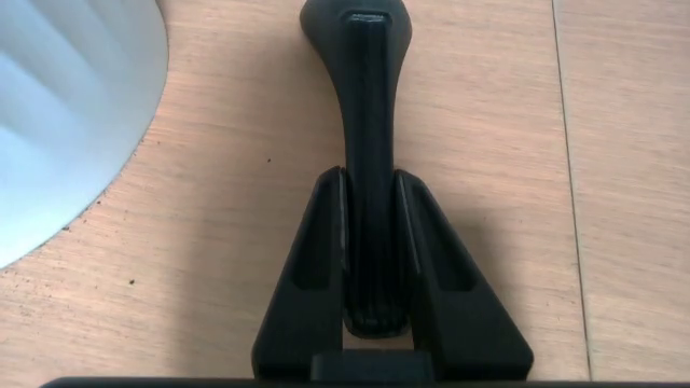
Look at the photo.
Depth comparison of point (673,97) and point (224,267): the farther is point (673,97).
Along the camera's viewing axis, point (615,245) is 151 millimeters out.
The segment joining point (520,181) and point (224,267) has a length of 135 millimeters.
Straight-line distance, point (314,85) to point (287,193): 56 millimeters.
